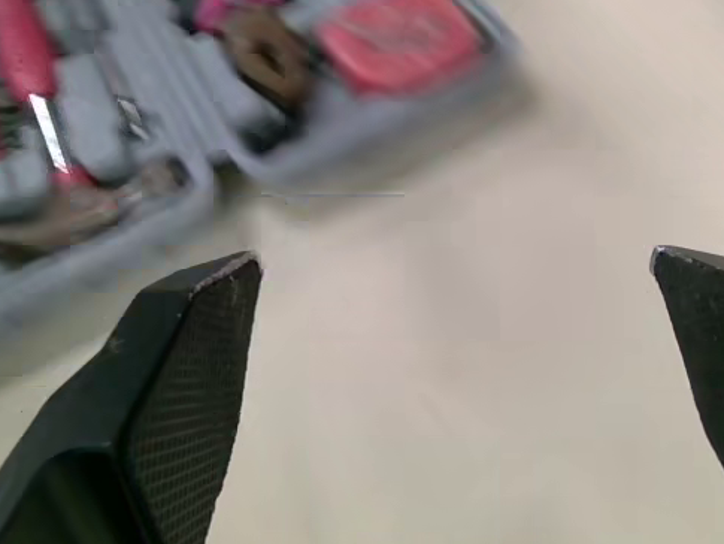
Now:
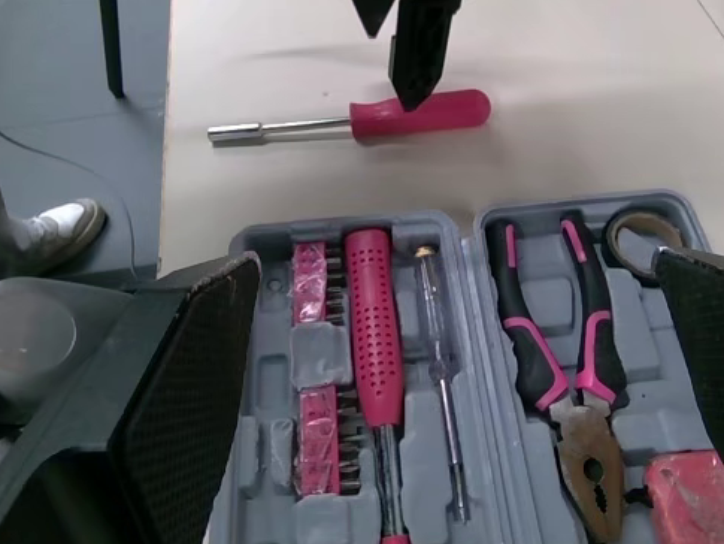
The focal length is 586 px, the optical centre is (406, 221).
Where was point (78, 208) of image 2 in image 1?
out of view
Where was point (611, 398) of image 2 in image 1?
out of view
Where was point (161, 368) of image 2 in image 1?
on the gripper
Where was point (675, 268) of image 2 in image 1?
on the gripper
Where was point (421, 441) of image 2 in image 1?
[83, 95]
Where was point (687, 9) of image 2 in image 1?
out of view
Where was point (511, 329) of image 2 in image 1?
out of view
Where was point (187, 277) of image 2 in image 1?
on the gripper
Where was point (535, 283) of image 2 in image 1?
out of view
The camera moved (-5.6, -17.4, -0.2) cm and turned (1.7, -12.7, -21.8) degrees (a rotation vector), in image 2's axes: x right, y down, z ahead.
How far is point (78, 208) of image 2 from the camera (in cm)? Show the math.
In image 1: out of view, so can't triangulate
Estimated depth ≈ 112.1 cm
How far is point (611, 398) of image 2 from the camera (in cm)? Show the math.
In image 1: out of view, so can't triangulate
Estimated depth ≈ 26.1 cm
